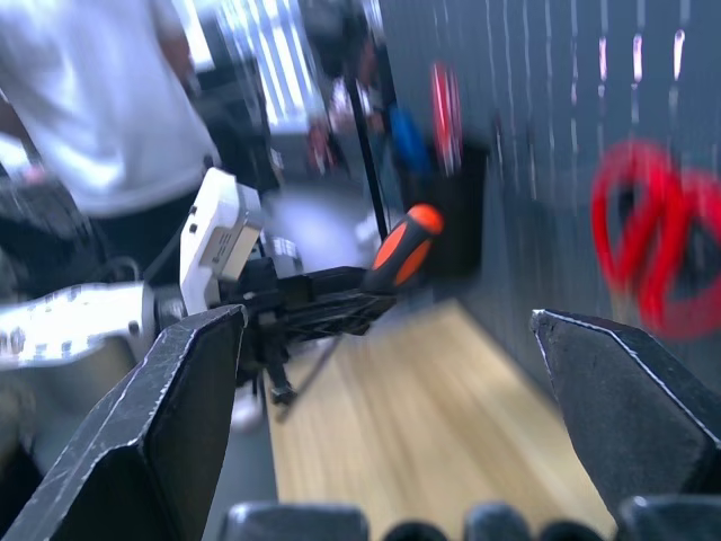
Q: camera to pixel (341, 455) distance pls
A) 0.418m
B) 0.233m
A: A
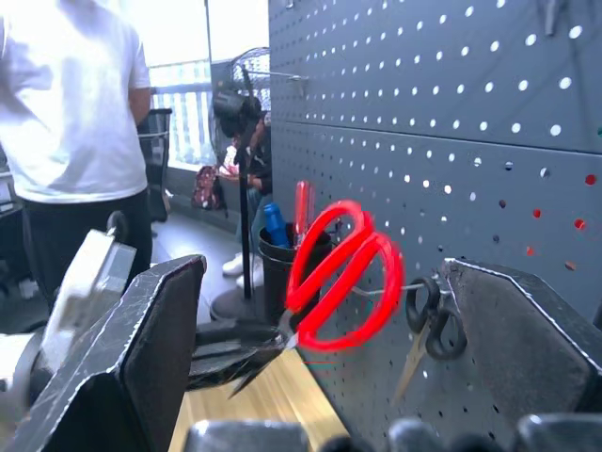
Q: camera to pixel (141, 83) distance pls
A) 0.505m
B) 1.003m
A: B
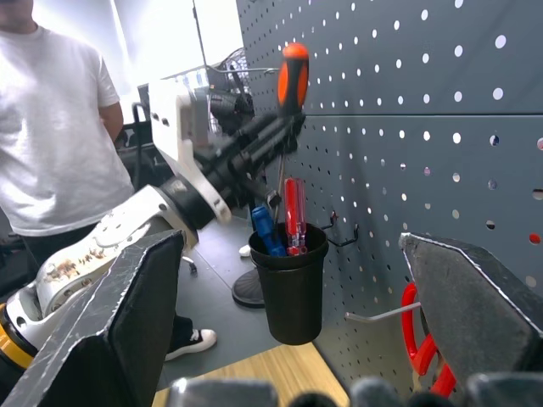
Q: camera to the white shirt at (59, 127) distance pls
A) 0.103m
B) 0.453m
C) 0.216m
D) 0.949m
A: D
